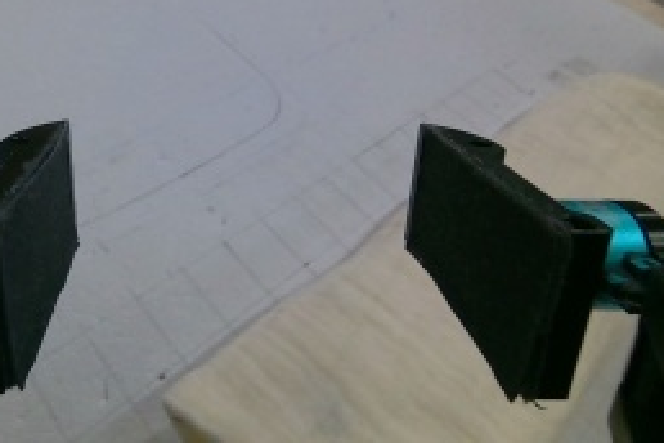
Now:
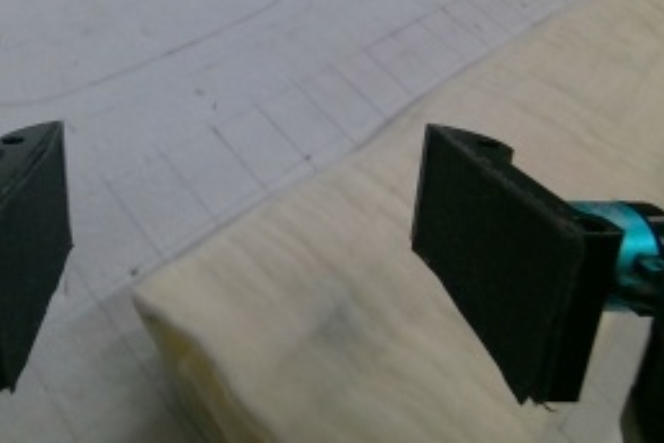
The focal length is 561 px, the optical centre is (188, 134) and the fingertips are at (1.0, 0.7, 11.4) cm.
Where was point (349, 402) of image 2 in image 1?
out of view
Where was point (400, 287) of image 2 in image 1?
[383, 387]
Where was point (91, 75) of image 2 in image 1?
[119, 200]
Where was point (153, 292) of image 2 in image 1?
[179, 396]
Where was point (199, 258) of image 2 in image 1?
[216, 365]
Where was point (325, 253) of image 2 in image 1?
[320, 358]
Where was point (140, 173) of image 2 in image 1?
[163, 287]
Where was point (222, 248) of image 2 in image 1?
[234, 356]
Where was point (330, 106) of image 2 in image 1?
[325, 216]
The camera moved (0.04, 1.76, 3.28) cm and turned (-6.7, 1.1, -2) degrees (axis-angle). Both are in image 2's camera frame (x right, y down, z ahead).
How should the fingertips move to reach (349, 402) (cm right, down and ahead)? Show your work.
Match in image 1: out of view, so can't triangulate
Depth ≈ 11.1 cm
Right of the camera = (x - centre x) × depth / focal length = (349 - 188) × 11.1 / 561 = 3.2 cm
Down from the camera = (y - centre y) × depth / focal length = (402 - 134) × 11.1 / 561 = 5.3 cm
Offset = (right, down, depth) - fingertips = (3.2, 5.3, 11.1) - (1.0, 0.7, 11.4) = (2.2, 4.6, -0.3) cm
Between the fingers? no
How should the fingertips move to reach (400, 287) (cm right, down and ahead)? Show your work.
Match in image 1: (383, 387)
Lens distortion: small
Without the rotation = (383, 387) rotated by (6.7, -1.1, 2) degrees = (355, 316)
Parallax in x = 355 - 400 = -45 px
Pixels from centre = 355 - 188 = 167 px
Depth = (focal length × move right - pixels from centre × move ahead) / parallax = (561 × 0.04 - 167 × 3.28) / (-45) = (22.44 - 547.76) / (-45) = -525.32 / (-45) = 11.7 cm
Right of the camera = (x - centre x) × depth / focal length = (400 - 188) × 11.7 / 561 = 4.4 cm
Down from the camera = (y - centre y) × depth / focal length = (287 - 134) × 11.7 / 561 = 3.2 cm
Offset = (right, down, depth) - fingertips = (4.4, 3.2, 11.7) - (1.0, 0.7, 11.4) = (3.4, 2.5, 0.3) cm
Between the fingers? no
